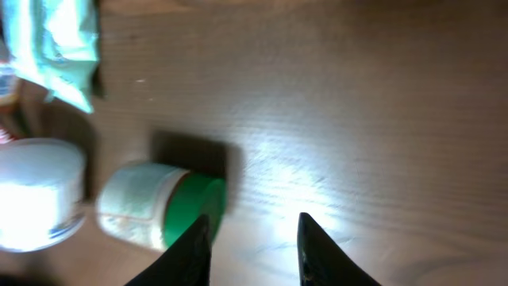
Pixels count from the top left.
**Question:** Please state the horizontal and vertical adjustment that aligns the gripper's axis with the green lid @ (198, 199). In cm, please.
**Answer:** left by 3.9 / down by 4.5

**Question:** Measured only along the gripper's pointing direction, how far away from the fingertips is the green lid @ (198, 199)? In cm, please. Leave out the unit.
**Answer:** 8.2

